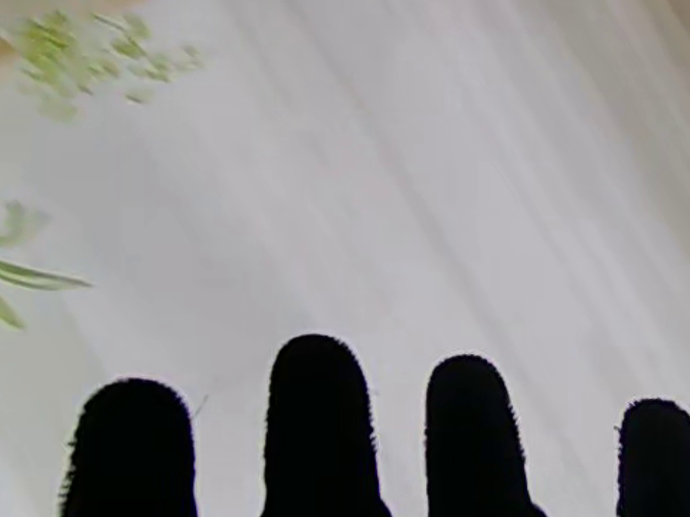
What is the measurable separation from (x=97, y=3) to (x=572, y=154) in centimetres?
23.6

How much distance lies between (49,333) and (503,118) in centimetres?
23.0

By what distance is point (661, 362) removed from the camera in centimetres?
38.6

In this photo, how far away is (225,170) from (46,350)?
0.11 meters

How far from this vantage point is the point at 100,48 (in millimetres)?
398

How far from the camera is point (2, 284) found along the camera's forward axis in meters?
0.38

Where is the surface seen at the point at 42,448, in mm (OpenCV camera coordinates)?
(-121, 80, 373)

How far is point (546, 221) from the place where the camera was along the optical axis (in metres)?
0.40

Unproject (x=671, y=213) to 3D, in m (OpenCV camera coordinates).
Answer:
(0.176, -0.024, 0.400)

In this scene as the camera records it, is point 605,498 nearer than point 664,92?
Yes

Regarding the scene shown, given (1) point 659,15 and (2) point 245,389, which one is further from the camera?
(1) point 659,15

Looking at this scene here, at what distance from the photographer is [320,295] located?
0.38 m

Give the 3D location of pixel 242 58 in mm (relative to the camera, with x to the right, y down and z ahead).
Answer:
(-45, -96, 401)

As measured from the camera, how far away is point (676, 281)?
1.293 ft

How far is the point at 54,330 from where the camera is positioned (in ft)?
1.24

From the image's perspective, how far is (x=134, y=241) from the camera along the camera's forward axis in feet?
1.26

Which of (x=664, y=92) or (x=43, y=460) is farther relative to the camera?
(x=664, y=92)

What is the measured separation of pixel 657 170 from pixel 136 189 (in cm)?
25.9

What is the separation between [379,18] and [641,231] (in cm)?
17.5

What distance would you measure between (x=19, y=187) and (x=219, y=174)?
82 mm

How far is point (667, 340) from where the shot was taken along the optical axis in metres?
0.39
